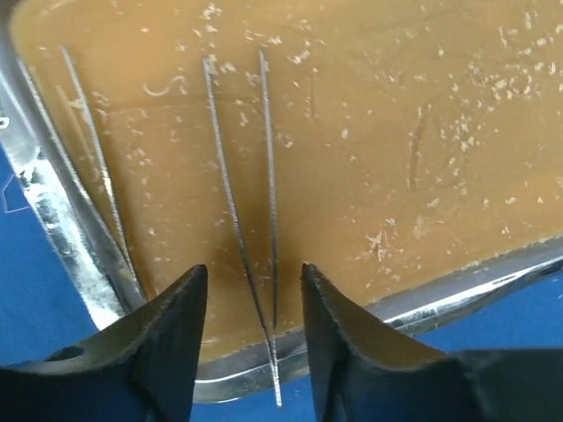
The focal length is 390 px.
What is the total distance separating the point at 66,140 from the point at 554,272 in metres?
0.202

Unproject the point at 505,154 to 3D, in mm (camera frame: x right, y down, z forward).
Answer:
(89, -22, 153)

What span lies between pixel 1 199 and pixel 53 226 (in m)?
0.028

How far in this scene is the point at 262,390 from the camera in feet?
0.548

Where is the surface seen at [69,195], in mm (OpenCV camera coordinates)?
(-79, -6, 143)

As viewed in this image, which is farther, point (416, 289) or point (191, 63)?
point (416, 289)

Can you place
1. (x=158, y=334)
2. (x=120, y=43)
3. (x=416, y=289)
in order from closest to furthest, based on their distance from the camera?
1. (x=158, y=334)
2. (x=120, y=43)
3. (x=416, y=289)

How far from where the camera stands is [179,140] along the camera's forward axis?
0.147 metres

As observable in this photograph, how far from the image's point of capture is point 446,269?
163mm

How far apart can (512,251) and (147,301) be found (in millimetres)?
153

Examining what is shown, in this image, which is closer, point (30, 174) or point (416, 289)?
point (30, 174)

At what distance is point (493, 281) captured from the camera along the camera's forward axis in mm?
160

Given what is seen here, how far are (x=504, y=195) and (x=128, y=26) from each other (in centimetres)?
15.8

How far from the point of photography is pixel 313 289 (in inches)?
4.56

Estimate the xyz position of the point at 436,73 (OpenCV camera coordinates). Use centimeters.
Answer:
(5.8, -5.2, 14.5)

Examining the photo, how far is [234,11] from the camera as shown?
0.136 meters

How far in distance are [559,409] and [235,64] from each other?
0.136 meters

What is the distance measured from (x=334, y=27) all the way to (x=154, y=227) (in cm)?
10.2

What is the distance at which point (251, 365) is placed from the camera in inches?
6.55

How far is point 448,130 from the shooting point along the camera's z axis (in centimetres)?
15.0

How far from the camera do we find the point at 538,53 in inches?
5.67

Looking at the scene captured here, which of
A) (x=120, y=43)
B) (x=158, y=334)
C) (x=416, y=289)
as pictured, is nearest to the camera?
(x=158, y=334)
